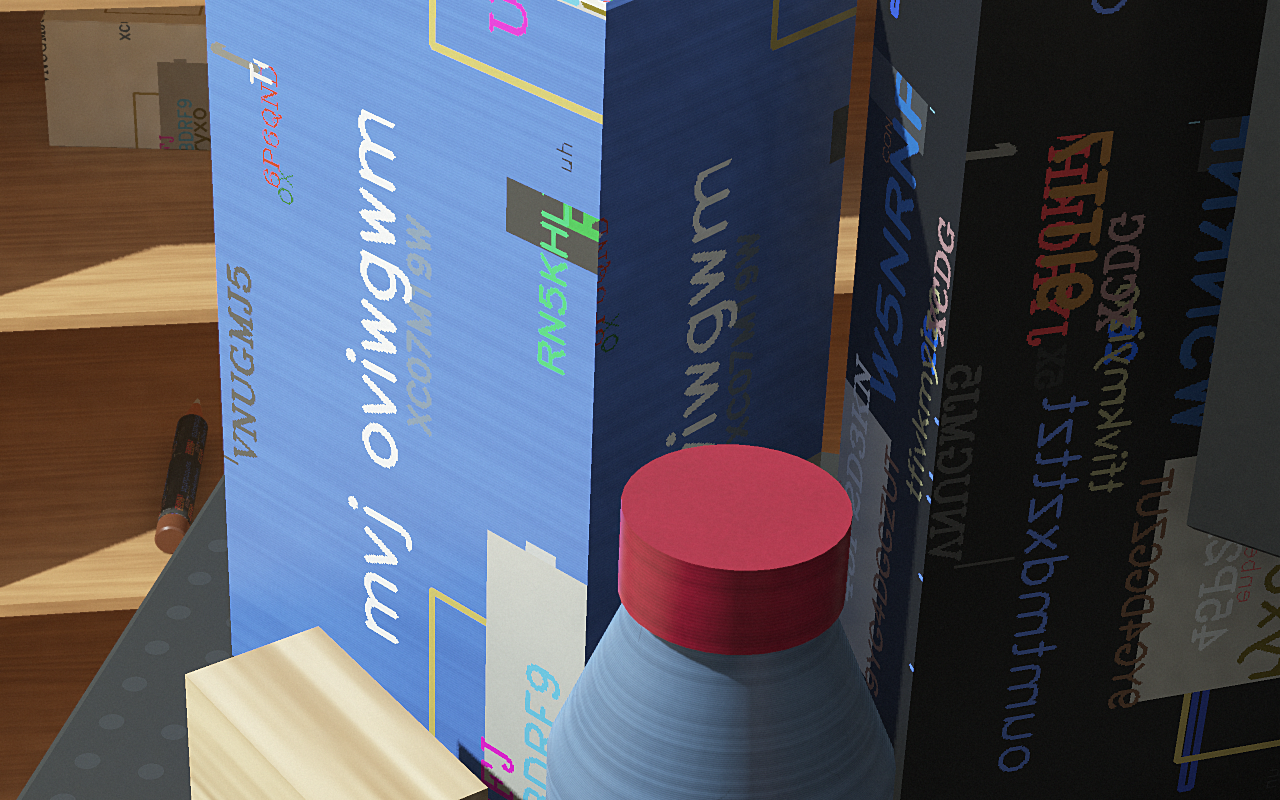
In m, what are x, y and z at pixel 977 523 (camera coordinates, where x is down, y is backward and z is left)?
(0.020, -0.490, -0.055)

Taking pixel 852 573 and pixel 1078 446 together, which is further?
pixel 852 573

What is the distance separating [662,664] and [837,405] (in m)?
1.381

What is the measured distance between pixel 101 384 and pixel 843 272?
18.57 inches

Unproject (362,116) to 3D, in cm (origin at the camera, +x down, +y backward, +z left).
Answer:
(-4.6, -49.0, 4.5)

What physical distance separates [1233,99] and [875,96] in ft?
0.190

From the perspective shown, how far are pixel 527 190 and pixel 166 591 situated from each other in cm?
16.6

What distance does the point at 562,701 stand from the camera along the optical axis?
0.511 meters

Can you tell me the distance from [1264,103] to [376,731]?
176 mm

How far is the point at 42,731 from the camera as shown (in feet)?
5.727

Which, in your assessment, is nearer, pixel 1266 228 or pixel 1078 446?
pixel 1266 228

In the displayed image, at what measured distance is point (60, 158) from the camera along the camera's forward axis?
63.98 inches

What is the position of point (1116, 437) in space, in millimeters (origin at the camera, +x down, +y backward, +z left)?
(6, -490, -78)

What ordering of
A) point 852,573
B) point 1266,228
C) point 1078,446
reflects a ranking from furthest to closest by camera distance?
point 852,573
point 1078,446
point 1266,228

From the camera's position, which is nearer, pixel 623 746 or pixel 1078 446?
pixel 623 746

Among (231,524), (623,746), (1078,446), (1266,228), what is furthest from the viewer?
(231,524)

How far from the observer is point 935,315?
18.60 inches

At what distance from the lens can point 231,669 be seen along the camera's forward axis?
20.06 inches

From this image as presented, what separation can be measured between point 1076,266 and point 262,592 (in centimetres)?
17.7

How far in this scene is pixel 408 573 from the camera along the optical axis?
0.528m

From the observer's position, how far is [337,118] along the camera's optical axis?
49.5cm

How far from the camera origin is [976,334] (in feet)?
1.543

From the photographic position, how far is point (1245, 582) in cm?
51.5
